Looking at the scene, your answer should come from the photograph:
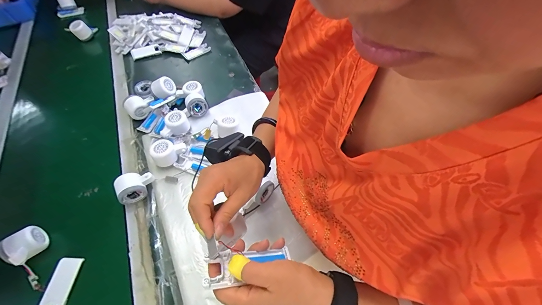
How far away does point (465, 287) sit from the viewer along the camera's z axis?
0.15 meters

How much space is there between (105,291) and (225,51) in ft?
2.58

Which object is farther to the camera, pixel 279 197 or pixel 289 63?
pixel 279 197

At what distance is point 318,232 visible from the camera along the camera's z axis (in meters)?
0.26

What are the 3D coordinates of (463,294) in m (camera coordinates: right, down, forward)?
(0.127, 0.094, 0.153)

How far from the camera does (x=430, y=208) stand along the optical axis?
17.1 centimetres

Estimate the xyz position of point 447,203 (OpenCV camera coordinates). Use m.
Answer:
(0.123, 0.035, 0.161)

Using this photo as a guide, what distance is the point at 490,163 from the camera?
0.14 m

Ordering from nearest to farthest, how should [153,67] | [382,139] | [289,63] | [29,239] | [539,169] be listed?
1. [539,169]
2. [382,139]
3. [289,63]
4. [29,239]
5. [153,67]

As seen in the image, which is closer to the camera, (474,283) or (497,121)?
(497,121)

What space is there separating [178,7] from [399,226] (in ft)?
4.21

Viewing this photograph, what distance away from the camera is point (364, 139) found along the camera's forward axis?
0.721ft

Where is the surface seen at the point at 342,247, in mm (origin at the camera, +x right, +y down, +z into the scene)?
(76, 102, 247)

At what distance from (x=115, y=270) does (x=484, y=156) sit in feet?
2.10

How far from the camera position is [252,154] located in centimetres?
32.6

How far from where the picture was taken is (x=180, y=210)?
546 mm

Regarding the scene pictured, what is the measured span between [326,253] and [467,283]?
125 mm

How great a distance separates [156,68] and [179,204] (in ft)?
1.75

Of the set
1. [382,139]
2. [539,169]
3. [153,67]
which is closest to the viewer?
[539,169]

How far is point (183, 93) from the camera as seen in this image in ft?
2.33

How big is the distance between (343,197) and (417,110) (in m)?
0.10

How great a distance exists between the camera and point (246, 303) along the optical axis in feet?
0.78

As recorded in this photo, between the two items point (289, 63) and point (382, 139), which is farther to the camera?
point (289, 63)
